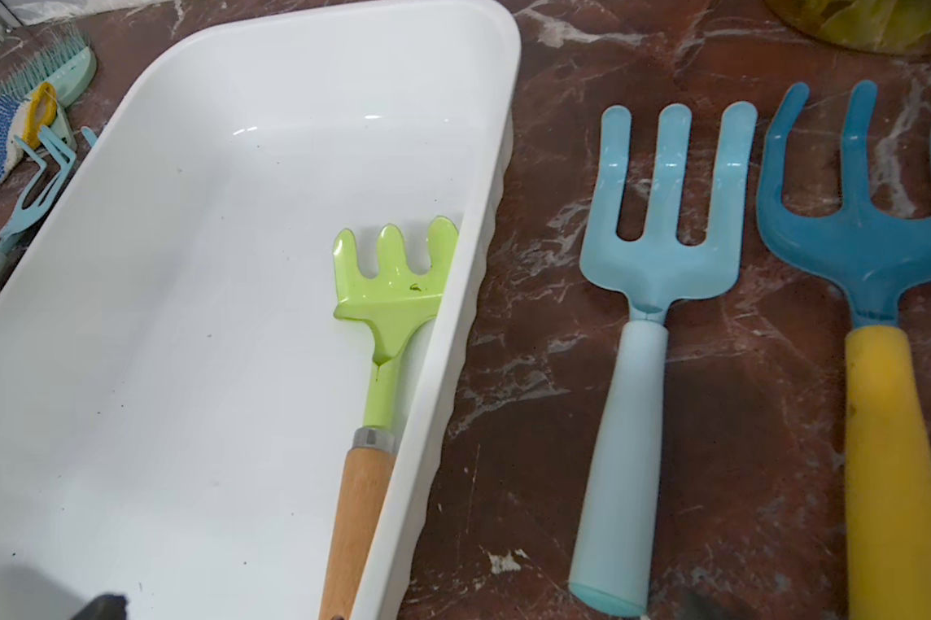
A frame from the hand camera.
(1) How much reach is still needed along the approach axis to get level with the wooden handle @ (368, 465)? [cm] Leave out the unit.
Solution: 11.6
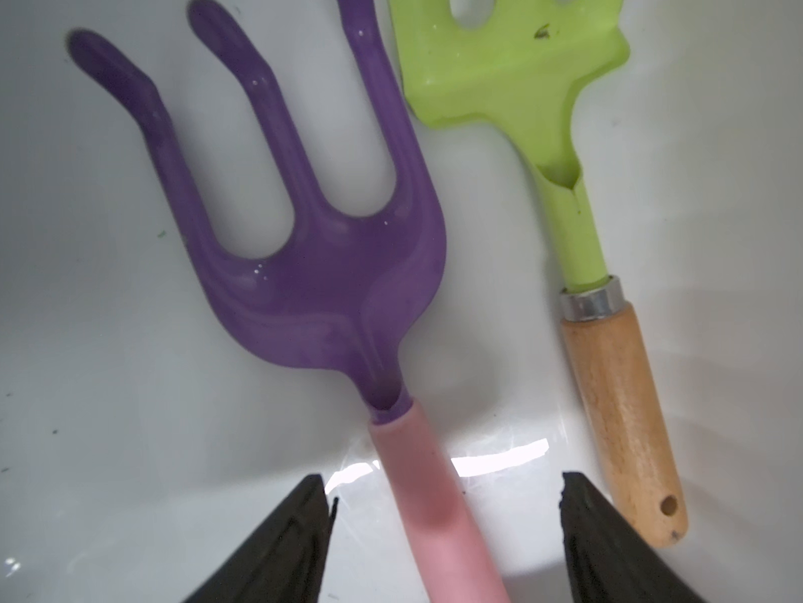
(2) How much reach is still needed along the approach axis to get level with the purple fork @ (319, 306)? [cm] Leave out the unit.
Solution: 2.4
